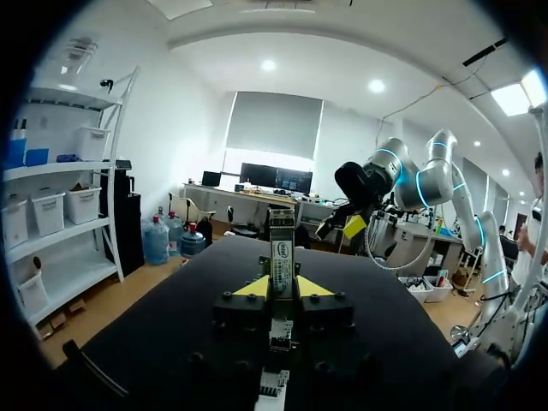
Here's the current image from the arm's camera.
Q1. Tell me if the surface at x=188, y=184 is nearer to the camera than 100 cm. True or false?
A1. false

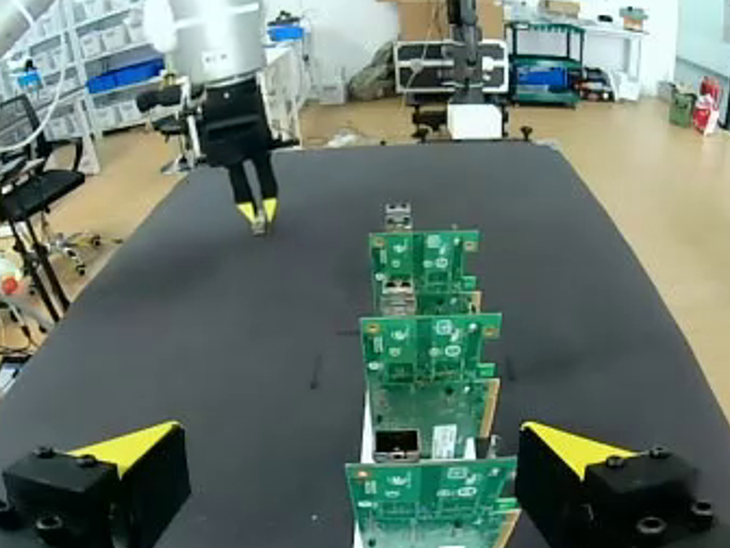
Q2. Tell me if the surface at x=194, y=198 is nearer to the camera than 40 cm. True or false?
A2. false

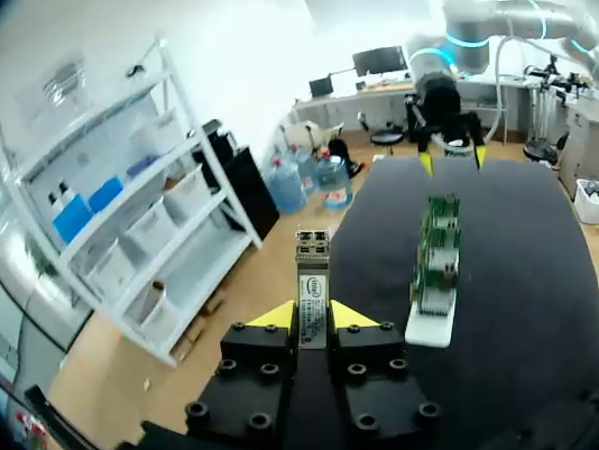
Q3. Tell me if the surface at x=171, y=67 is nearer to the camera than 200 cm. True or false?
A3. true

